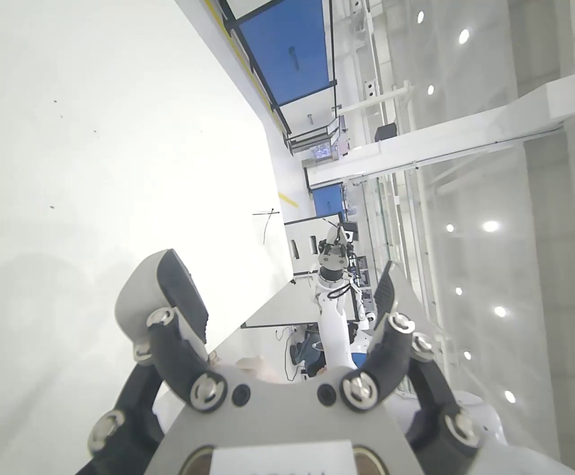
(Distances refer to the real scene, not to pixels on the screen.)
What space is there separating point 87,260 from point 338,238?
1.465 feet

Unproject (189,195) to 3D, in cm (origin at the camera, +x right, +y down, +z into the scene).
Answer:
(-14.1, -8.5, 32.5)

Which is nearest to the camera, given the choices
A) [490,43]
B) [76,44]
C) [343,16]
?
[76,44]

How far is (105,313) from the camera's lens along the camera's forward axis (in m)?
0.18

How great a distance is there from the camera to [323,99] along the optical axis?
121.47 inches

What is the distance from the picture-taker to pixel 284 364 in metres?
2.18

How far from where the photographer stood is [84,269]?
0.17 meters

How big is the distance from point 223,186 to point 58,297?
1.080 ft

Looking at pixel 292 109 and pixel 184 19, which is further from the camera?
pixel 292 109

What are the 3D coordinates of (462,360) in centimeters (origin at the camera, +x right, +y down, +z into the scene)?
(317.0, 189.5, 345.0)

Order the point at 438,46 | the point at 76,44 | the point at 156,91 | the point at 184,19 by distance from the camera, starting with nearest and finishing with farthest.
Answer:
the point at 76,44 < the point at 156,91 < the point at 184,19 < the point at 438,46

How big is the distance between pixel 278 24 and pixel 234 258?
2.48m

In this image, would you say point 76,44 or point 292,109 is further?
point 292,109

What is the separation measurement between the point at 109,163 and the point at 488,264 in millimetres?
3885

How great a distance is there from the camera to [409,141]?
249.7 centimetres

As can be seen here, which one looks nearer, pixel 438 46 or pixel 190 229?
pixel 190 229

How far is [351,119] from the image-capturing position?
3966mm

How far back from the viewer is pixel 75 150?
17.9 cm

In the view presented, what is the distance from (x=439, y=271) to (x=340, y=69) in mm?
4119

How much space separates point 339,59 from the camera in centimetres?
363.2

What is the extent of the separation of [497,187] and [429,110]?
1.68m

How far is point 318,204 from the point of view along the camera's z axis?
425.1cm

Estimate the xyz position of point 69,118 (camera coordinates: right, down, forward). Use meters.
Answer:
(-0.189, -0.119, 0.176)
